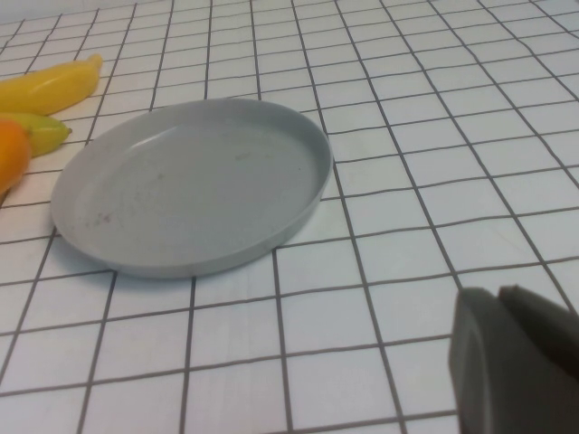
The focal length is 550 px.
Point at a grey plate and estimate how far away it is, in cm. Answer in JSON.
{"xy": [191, 185], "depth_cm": 39.1}
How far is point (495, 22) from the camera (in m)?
0.554
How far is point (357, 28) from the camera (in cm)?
58.0
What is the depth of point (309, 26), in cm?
59.9
